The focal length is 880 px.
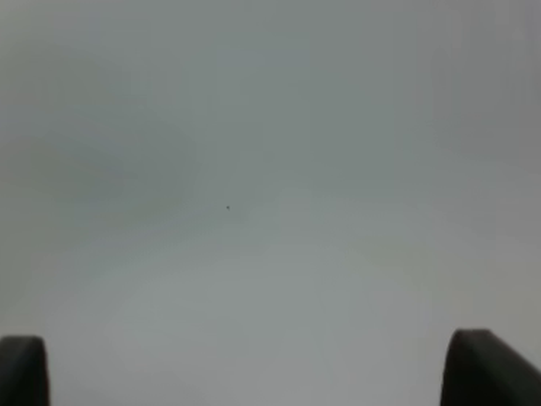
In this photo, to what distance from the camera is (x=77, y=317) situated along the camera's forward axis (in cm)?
37.4

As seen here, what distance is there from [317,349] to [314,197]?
0.081m

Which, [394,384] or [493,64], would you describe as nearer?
[394,384]

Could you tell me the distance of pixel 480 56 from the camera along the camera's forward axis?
1.624 feet

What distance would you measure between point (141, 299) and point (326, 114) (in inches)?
5.66

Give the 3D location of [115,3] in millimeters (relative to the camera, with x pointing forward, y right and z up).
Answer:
(492, -87, 113)

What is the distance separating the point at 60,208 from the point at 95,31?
0.395 feet

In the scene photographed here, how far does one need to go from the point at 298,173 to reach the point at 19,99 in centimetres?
14.7

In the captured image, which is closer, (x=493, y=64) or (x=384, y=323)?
(x=384, y=323)

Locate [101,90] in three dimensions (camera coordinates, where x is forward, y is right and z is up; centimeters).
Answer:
(45.3, -8.8, 5.8)

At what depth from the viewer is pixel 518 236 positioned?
1.391ft

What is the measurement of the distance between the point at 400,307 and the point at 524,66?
17.7 centimetres

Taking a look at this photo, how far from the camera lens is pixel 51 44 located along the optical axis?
46.9cm

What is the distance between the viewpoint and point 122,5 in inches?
19.38

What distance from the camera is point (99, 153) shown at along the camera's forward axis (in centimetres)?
42.8

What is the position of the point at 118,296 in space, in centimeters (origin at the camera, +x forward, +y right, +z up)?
(38.2, -6.6, -4.1)

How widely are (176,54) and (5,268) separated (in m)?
0.156

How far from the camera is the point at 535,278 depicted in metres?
0.411

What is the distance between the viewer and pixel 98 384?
0.357m

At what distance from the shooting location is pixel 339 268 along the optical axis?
40.3cm
